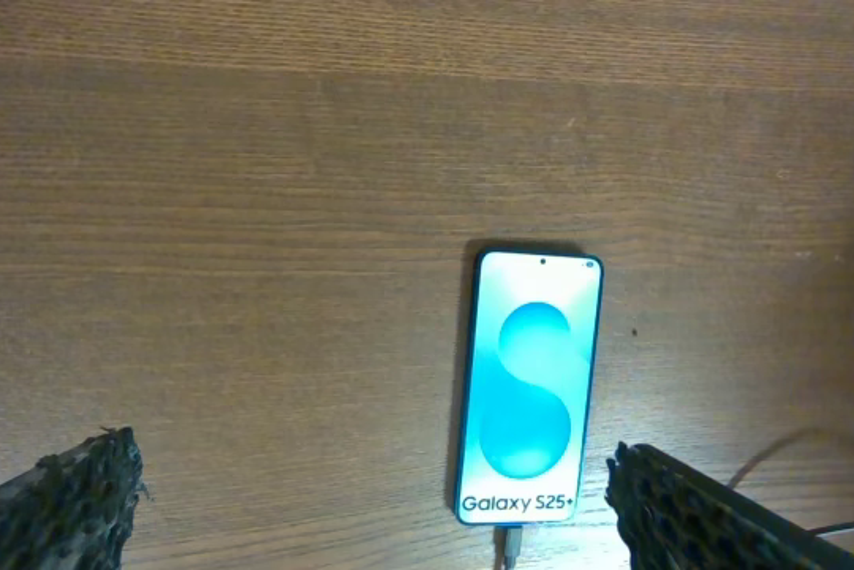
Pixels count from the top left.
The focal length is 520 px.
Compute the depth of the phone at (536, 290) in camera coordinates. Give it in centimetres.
About 29 centimetres.
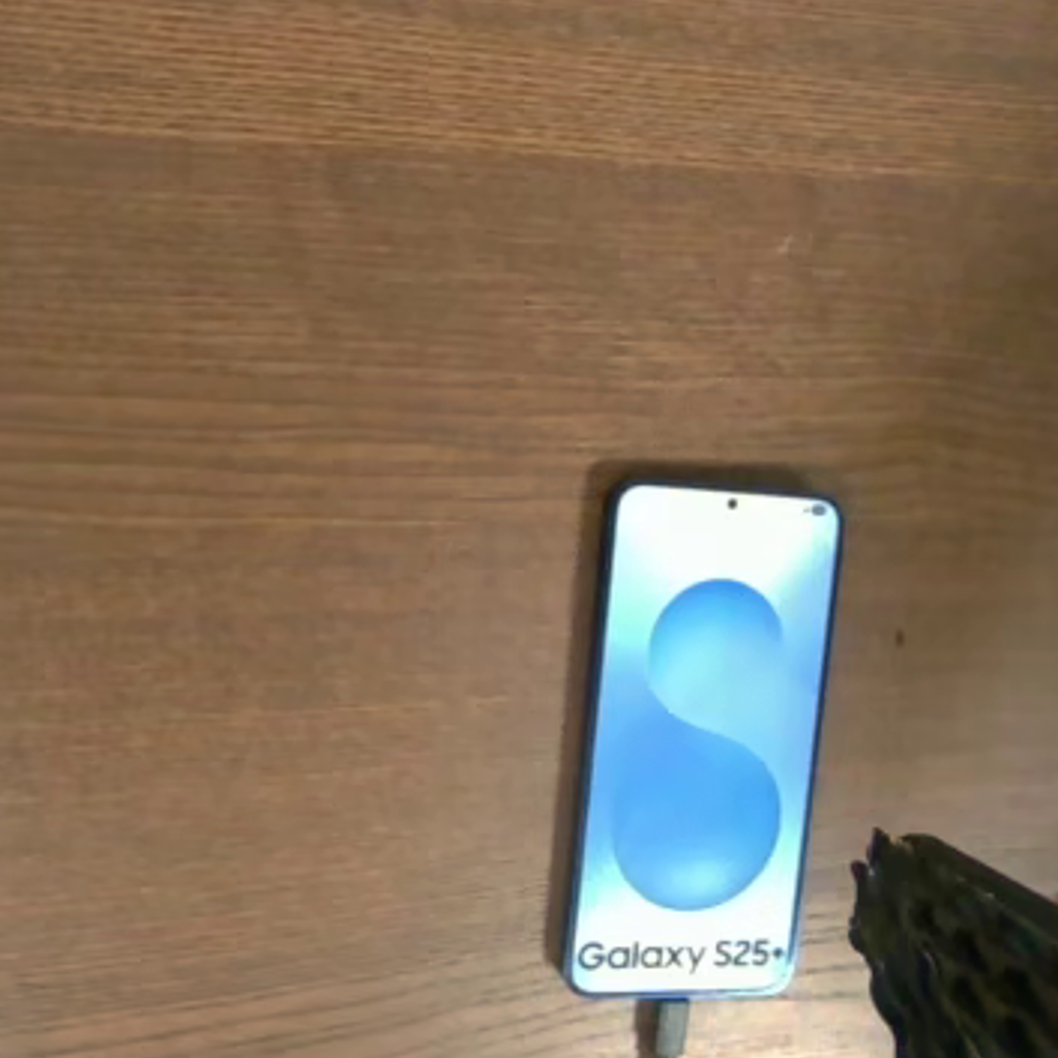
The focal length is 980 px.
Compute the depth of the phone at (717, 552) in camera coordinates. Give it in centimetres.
About 29 centimetres.
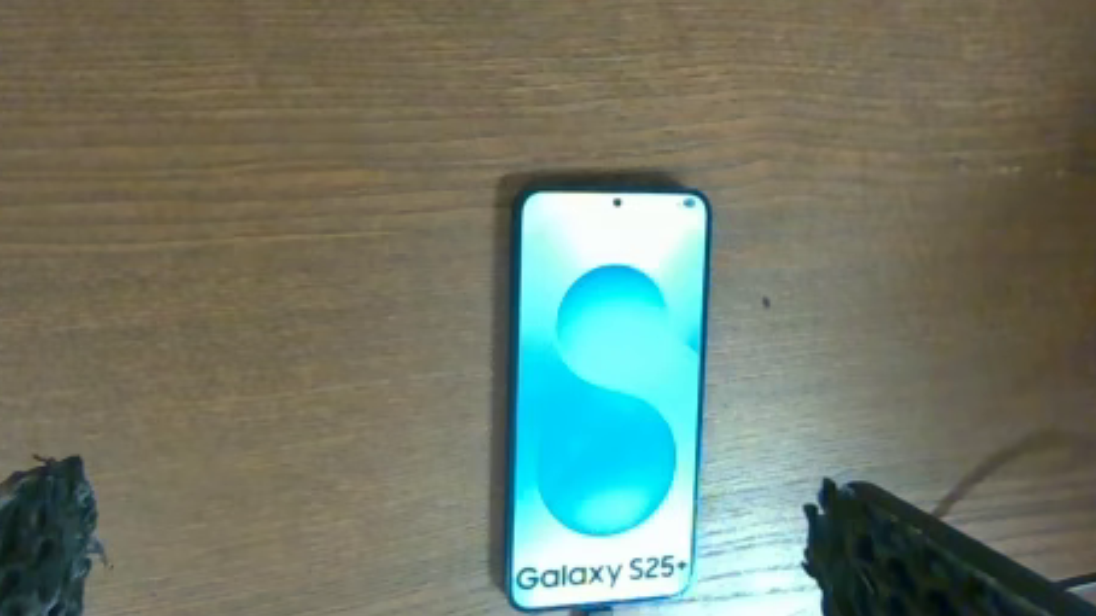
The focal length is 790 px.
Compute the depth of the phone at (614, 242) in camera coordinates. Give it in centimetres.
About 29 centimetres.
